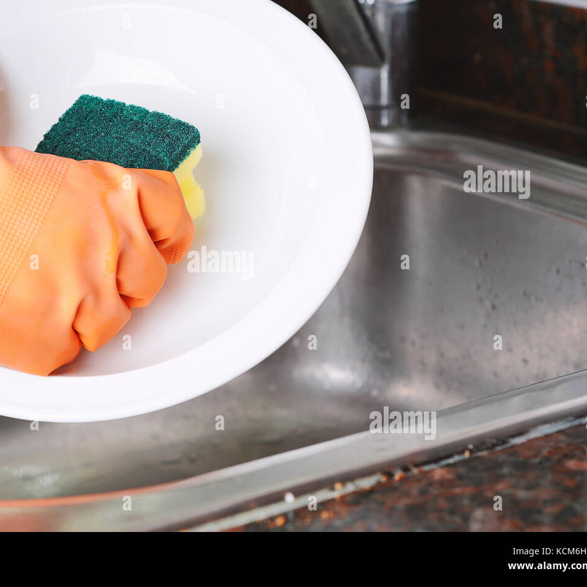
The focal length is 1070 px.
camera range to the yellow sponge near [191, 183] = 489 mm
